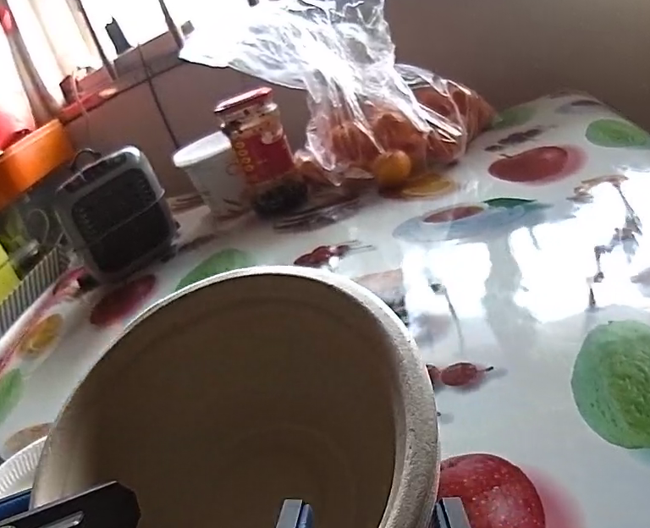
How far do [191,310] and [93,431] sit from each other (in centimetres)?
5.5

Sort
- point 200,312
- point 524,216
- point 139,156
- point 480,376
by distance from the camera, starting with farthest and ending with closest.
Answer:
point 139,156, point 524,216, point 480,376, point 200,312

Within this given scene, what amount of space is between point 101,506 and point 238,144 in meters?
0.453

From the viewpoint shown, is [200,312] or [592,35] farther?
[592,35]

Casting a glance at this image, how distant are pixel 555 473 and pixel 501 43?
0.642m

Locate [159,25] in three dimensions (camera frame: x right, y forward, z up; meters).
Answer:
(-0.276, 0.784, 0.411)

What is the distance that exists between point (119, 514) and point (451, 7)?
0.725 metres

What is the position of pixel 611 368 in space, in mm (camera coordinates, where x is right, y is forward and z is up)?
(147, 236, -48)

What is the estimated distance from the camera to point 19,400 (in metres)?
0.430

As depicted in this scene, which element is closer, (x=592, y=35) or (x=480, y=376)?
(x=480, y=376)

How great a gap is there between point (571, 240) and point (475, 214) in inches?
3.81

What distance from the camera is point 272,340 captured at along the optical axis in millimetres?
173

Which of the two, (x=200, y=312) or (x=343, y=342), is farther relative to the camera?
(x=200, y=312)

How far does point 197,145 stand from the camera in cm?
63.5

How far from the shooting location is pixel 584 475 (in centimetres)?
19.0

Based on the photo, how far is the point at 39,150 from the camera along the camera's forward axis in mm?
770

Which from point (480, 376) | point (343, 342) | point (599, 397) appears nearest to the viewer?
point (343, 342)

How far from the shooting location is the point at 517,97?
69.5 cm

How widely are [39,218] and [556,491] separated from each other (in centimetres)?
86.0

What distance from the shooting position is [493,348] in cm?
27.9

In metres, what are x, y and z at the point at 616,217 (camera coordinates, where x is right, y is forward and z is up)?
(0.216, 0.351, 0.045)

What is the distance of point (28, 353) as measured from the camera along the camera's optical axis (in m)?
0.513

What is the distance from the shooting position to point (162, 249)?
599 millimetres
